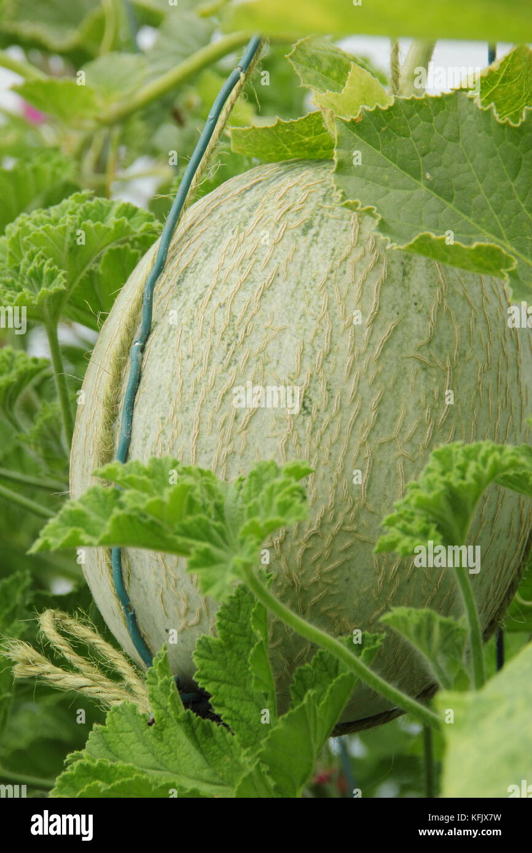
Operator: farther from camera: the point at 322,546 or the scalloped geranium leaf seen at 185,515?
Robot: point at 322,546
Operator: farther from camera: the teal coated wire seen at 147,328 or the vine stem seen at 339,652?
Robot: teal coated wire
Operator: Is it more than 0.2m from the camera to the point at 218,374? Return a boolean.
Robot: True
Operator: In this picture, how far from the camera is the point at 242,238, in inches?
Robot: 17.1
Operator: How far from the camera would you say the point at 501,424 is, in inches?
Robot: 16.8
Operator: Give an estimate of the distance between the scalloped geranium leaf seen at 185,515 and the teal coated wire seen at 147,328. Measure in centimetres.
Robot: 10.7
